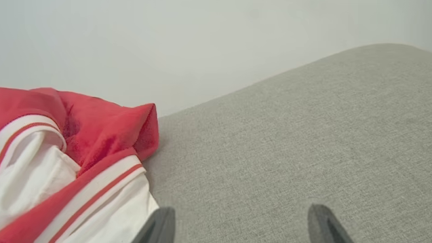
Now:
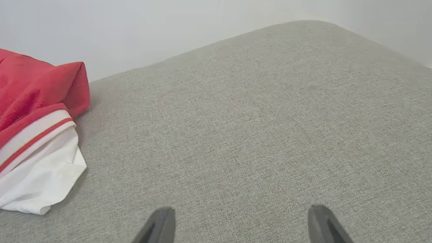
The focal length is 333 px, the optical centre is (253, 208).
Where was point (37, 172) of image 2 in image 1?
[108, 227]
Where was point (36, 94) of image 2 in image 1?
[111, 140]
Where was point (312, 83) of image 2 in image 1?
[410, 114]
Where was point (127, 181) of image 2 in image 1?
[205, 237]
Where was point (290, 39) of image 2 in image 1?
[369, 65]
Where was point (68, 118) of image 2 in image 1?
[139, 164]
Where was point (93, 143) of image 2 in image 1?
[163, 191]
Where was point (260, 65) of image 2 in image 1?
[341, 96]
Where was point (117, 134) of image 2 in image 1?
[190, 180]
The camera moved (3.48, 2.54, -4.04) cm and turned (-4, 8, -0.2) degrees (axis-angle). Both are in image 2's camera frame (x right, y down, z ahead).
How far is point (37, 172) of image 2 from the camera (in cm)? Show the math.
Same point in image 1: (108, 227)
Lens distortion: small
Without the rotation = (108, 227) rotated by (4, -8, 0.2) degrees = (49, 204)
Shift in y = 204 - 172 = 32 px
Pixels from centre = 204 - 208 = -4 px
Depth = (focal length · move down - pixels from centre · move ahead) / shift = (333 · 2.54 - (-4) · (-4.04)) / 32 = (845.82 - 16.16) / 32 = 829.66 / 32 = 25.9 cm
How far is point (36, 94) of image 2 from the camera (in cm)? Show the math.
Same point in image 1: (111, 140)
Lens distortion: small
Without the rotation = (111, 140) rotated by (4, -8, 0.2) degrees = (49, 109)
Shift in y = 109 - 94 = 15 px
Pixels from centre = 109 - 208 = -99 px
Depth = (focal length · move down - pixels from centre · move ahead) / shift = (333 · 2.54 - (-99) · (-4.04)) / 15 = (845.82 - 399.96) / 15 = 445.86 / 15 = 29.7 cm
